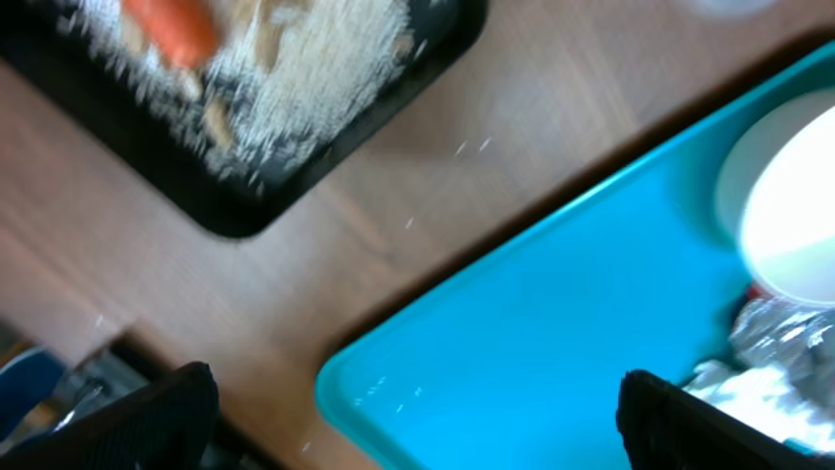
Q: Pushing it away from the image centre, which direction does the carrot go: right or left?
A: left
Q: Of the two upright gridlines in a rule-of-thirds overlay, which one, left or right, is more distant from the carrot?
A: right
